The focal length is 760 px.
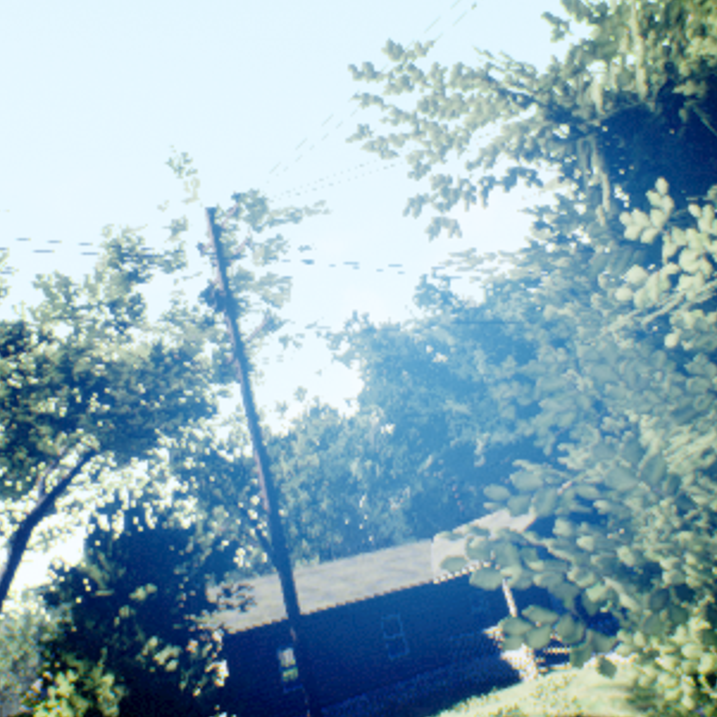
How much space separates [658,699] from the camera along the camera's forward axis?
2267 centimetres

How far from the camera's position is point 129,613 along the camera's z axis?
10911mm

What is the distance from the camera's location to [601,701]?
22.8 metres

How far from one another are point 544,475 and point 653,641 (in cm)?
80

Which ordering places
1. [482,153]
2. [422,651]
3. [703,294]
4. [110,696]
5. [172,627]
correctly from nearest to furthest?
[703,294] < [482,153] < [110,696] < [172,627] < [422,651]

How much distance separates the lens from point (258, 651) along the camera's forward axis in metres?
30.7

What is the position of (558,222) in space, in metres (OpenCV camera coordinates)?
(0.93, -0.64, 3.50)

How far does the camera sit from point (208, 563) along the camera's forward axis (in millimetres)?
11660

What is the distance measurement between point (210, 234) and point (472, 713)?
17577 mm

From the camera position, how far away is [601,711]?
22224 mm

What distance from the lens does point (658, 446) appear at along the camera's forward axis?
9.40 feet

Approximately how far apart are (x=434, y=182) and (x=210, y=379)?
59.2 ft

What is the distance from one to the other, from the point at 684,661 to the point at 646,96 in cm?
222

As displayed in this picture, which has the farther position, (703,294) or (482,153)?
(482,153)

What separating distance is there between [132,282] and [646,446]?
1607 centimetres

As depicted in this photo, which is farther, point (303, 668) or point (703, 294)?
point (303, 668)

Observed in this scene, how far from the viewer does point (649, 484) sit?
2729mm

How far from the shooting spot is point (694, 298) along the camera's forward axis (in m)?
2.27

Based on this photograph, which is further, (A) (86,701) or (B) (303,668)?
(B) (303,668)

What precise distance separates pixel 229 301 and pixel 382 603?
22997 mm

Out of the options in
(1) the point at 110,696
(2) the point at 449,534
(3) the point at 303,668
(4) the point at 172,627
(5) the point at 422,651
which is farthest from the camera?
(5) the point at 422,651

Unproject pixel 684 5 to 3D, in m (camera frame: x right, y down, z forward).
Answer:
(1.38, -1.50, 3.09)

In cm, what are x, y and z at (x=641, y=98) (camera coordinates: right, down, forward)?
(113, -104, 294)
